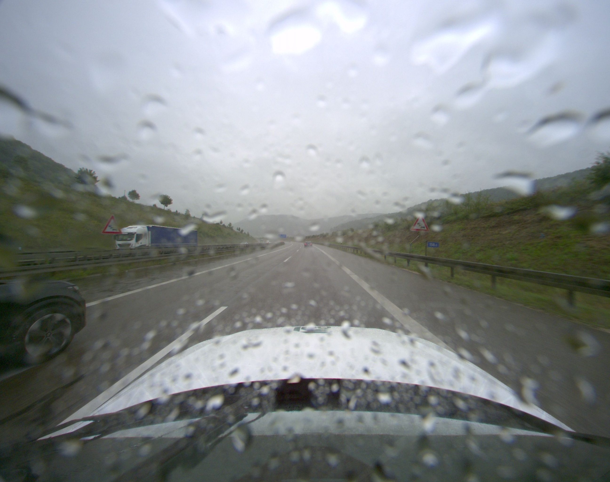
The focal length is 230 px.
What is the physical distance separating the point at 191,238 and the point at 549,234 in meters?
46.0

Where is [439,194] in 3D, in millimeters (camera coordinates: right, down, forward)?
(7107, -2407, 12424)

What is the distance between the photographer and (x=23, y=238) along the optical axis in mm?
27872

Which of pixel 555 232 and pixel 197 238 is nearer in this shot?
pixel 555 232

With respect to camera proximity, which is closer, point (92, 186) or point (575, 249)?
point (575, 249)

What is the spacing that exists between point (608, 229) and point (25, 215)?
58.7 metres

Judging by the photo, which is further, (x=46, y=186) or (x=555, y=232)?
(x=46, y=186)

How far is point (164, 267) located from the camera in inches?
633

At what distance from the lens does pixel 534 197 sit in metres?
14.0

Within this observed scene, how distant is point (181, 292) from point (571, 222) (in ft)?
53.0

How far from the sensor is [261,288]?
7461mm

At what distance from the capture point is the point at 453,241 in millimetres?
16919

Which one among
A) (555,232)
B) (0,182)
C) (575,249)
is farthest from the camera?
(0,182)

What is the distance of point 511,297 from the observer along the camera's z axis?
578 centimetres

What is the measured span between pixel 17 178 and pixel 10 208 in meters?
19.6

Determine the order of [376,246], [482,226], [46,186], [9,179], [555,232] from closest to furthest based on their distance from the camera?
[555,232]
[482,226]
[376,246]
[9,179]
[46,186]

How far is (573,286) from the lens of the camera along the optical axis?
4.63 m

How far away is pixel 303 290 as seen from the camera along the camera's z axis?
6.96m

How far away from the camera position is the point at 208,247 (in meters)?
23.8

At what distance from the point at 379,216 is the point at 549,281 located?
865 centimetres

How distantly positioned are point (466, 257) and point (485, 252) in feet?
3.31

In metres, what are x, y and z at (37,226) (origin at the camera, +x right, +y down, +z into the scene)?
(-38.58, -1.78, 32.42)

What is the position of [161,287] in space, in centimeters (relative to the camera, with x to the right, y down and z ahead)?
(-527, 166, 813)
